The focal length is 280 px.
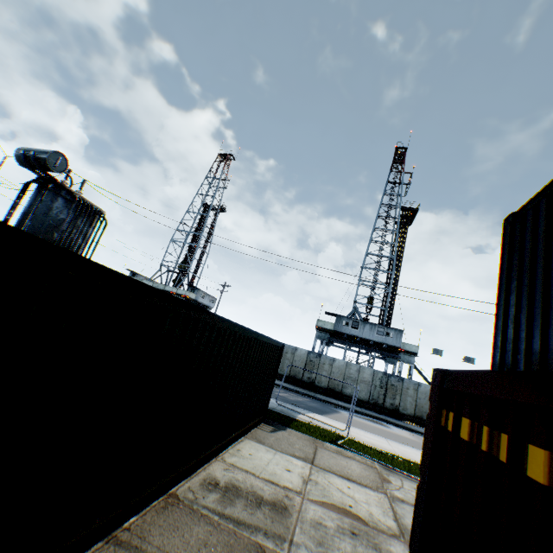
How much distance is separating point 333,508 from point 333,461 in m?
2.92

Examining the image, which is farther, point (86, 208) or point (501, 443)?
point (86, 208)

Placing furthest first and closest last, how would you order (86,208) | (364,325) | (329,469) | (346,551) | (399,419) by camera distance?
(364,325) > (399,419) > (86,208) > (329,469) > (346,551)

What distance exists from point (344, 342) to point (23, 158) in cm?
2903

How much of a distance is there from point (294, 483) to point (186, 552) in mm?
3363

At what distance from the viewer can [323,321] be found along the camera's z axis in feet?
100

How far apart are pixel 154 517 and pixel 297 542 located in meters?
2.23

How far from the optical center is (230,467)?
6098 millimetres

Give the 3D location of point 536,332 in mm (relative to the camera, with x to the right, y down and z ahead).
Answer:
(3351, 719, 3568)

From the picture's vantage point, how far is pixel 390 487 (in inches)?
303

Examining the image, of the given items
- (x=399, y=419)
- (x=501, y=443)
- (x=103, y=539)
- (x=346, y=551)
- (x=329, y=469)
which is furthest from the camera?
(x=399, y=419)

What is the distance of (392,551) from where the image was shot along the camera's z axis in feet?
15.8

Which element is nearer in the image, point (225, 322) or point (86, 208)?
point (225, 322)

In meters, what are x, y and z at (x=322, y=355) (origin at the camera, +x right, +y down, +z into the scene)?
(4.37, 7.47, 26.12)

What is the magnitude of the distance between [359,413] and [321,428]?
1103 centimetres

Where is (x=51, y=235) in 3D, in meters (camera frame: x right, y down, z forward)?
(-9.02, -1.64, 11.08)

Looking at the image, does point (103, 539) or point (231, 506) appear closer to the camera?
point (103, 539)

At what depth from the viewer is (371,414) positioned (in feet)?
71.1

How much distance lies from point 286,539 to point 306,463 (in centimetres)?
356

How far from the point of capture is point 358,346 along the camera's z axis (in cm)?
3020

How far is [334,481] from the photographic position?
700 cm

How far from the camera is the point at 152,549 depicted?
3404 mm

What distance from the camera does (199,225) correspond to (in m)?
53.4
